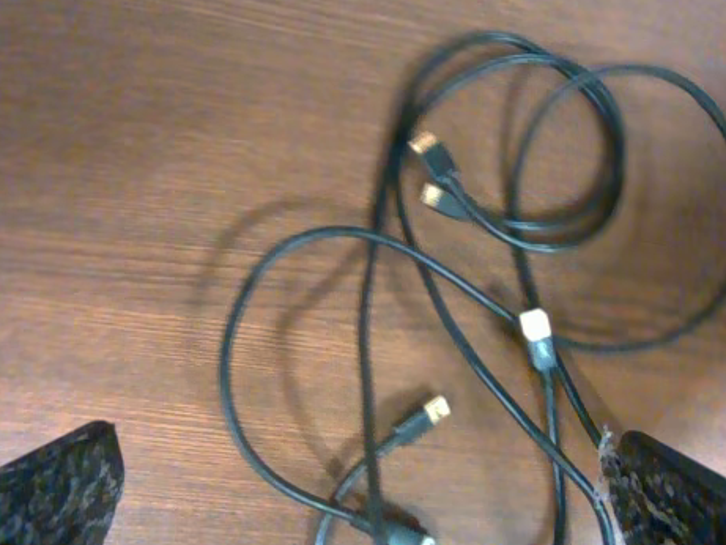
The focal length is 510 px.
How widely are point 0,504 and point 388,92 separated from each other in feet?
0.960

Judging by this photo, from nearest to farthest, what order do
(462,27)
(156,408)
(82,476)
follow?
(82,476), (156,408), (462,27)

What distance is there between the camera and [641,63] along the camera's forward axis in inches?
13.20

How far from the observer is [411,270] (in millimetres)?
294

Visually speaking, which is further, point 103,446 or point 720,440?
point 720,440

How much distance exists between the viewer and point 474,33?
328 mm

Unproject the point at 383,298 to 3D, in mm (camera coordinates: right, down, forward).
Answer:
(12, 15, 289)

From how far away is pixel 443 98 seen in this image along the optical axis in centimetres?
31.7

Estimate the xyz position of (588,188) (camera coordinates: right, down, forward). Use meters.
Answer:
(0.141, -0.052, 0.314)

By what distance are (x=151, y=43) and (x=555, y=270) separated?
27.6 cm

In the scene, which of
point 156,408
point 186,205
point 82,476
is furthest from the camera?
point 186,205

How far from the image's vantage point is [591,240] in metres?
0.307

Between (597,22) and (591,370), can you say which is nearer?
(591,370)

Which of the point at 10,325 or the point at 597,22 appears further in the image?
the point at 597,22

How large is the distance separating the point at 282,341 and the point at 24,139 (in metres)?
0.184

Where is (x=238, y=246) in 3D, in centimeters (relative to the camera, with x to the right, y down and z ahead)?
(-6.9, -1.4, 28.8)

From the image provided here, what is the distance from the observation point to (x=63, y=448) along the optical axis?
80 mm

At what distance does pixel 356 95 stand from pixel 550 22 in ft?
0.469

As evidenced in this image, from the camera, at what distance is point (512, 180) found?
1.016 ft

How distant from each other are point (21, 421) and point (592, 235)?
1.085 ft

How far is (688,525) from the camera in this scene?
7.4cm

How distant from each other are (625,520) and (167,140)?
11.28 inches

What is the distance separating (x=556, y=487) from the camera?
0.277m
